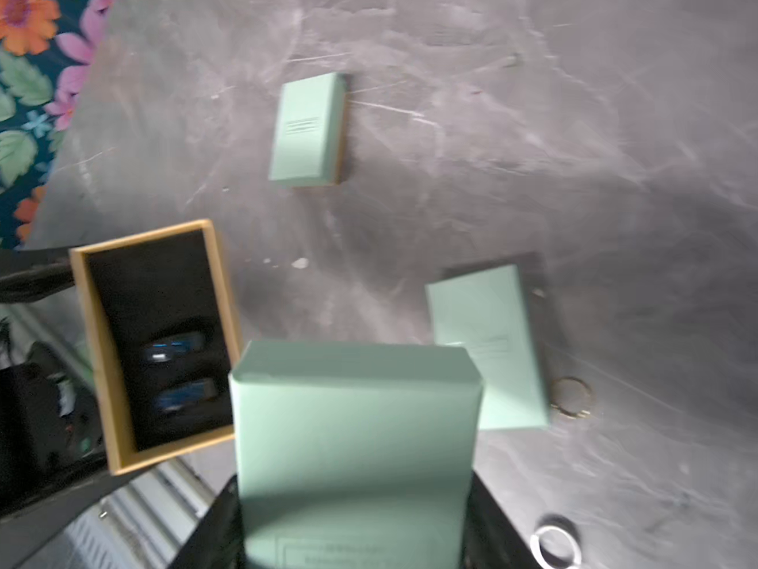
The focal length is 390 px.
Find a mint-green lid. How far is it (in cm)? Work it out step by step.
Location: (354, 415)
Edge pixels: (238, 484), (470, 484)
Apparent span = 470 - 238 = 232 px
Physical span: about 4.9 cm
Distance from the camera = focal length * physical span / apparent span = 390 * 4.9 / 232 = 8.2 cm
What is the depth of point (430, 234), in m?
0.268
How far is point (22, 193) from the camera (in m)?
0.605
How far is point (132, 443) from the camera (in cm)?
14.7
